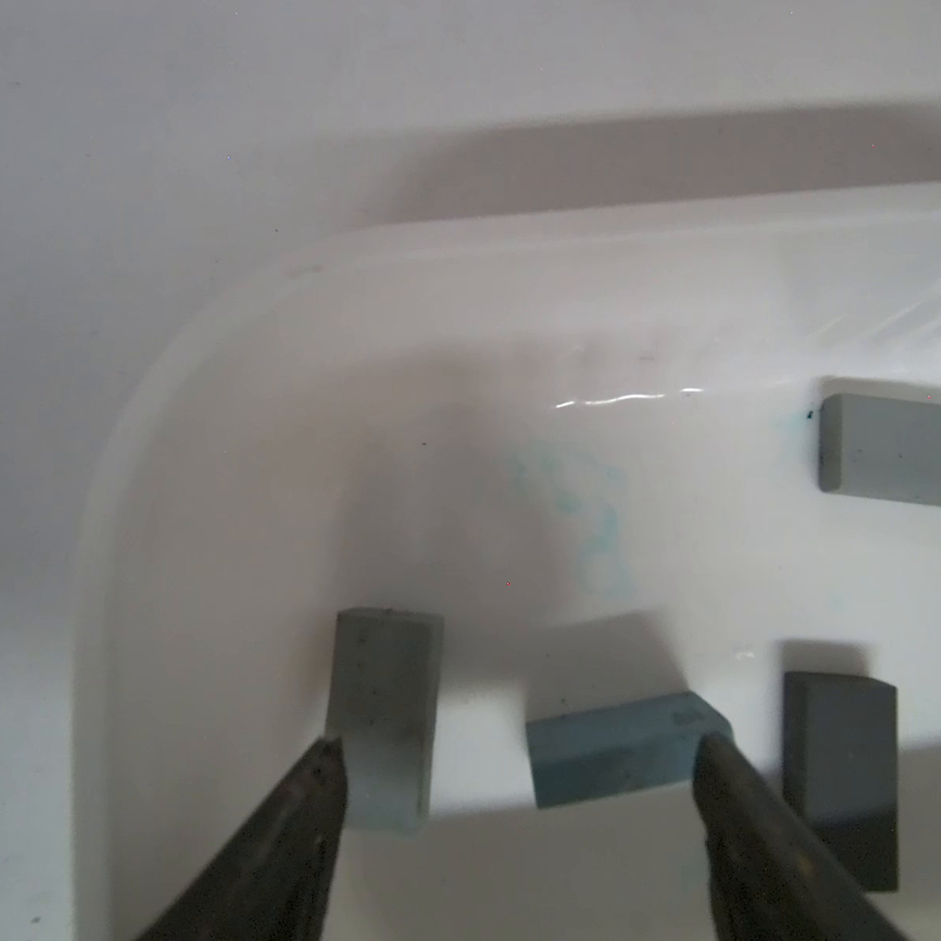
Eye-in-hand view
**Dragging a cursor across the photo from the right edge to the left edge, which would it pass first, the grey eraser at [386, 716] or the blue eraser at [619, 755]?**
the blue eraser

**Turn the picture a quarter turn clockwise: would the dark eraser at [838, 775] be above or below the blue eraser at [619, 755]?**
below

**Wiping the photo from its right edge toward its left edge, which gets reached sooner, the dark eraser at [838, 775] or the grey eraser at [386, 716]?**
the dark eraser

